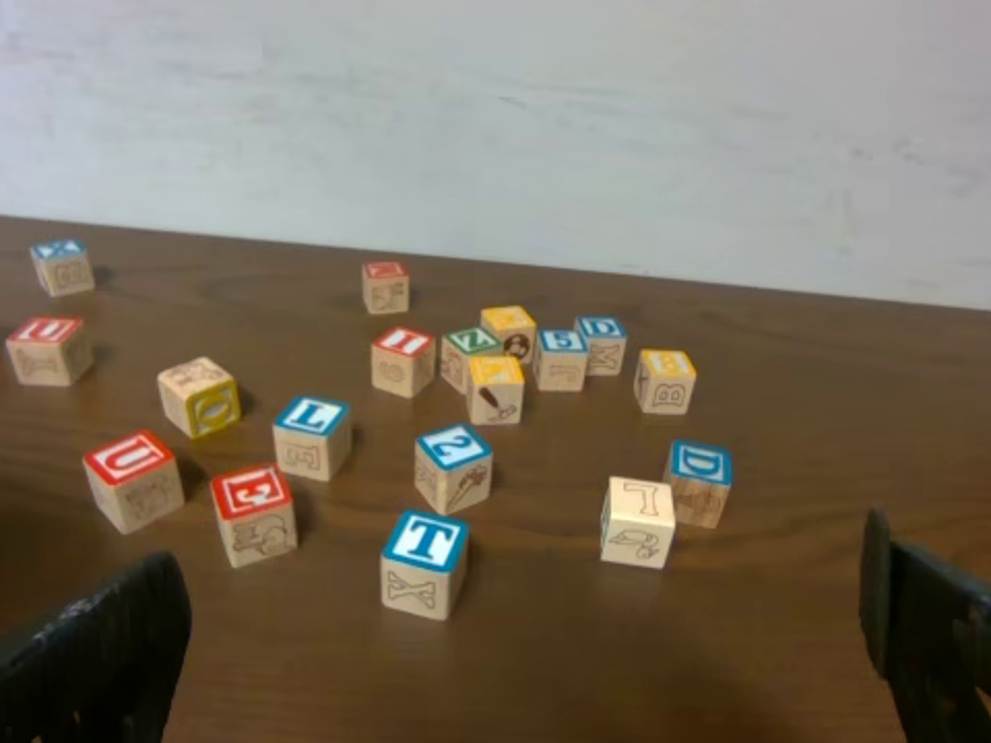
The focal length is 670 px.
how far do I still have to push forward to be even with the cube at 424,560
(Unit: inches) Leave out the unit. 5.7
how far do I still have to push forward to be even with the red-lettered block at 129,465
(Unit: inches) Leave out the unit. 7.3
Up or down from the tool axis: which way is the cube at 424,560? down
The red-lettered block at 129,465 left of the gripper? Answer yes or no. yes
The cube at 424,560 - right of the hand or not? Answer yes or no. no
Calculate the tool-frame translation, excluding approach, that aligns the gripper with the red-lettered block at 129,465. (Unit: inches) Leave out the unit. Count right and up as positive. (-7.1, -3.8)
